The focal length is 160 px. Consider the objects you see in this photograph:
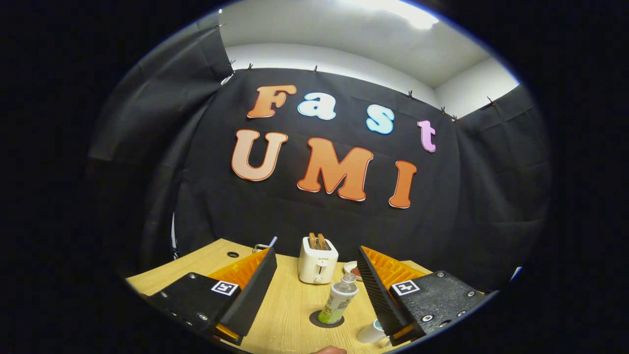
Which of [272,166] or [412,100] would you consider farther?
[412,100]

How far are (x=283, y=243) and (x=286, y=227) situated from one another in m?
0.096

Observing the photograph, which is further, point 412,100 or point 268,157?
point 412,100

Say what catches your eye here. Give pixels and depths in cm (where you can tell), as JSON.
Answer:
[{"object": "small plate", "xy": [350, 266], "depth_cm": 57.7}, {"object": "wooden table", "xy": [287, 314]}, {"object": "white toaster", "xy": [318, 260], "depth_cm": 42.8}, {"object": "small clear bottle", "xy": [339, 300]}, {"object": "white cup", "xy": [371, 333]}, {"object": "dark round coaster", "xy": [315, 320]}]

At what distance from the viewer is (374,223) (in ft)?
2.461

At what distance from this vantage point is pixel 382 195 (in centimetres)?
77.2

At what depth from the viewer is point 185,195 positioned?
668mm

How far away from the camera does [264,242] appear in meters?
0.708

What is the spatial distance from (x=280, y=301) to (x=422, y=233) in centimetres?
86.4

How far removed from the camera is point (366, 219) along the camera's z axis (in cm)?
74.8

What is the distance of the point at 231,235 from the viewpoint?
0.708 m

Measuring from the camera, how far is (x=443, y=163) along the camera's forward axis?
0.854 m

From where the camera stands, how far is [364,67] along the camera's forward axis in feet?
3.407

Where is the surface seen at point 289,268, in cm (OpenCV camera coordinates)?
(-11.0, 35.8, 50.5)

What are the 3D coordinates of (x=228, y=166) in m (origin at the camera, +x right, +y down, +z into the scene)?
(-0.464, -0.097, 0.731)

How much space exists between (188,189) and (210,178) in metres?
0.168

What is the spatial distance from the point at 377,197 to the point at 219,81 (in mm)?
1387
